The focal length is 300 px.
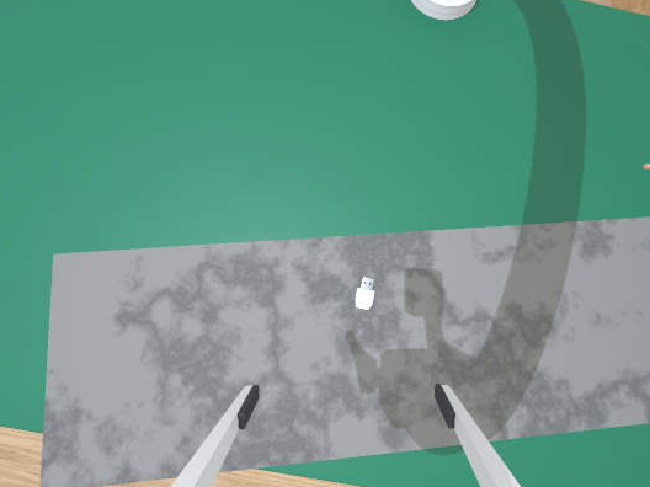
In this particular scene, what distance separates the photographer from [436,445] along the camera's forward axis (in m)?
0.283

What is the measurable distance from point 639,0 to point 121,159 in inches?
84.99

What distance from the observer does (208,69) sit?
0.356 meters

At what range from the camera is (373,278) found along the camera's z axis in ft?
1.023

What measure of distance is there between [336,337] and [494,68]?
0.367 meters

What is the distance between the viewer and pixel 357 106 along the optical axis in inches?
13.60

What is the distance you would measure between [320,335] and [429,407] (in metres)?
0.132

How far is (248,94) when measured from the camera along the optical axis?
1.148 feet

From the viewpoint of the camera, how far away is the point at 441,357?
0.973 feet

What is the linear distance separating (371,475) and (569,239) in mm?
328

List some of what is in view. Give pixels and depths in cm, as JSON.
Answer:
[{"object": "plug", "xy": [365, 294], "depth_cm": 29.9}]

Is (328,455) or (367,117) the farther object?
(367,117)

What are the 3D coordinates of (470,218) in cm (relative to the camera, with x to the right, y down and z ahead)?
(16.5, -2.7, 32.1)

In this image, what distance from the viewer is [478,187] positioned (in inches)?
12.86

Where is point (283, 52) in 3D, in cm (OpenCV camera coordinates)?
(-4.4, -22.1, 35.8)

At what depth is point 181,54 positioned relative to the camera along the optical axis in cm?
35.9

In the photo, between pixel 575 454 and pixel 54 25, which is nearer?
pixel 575 454
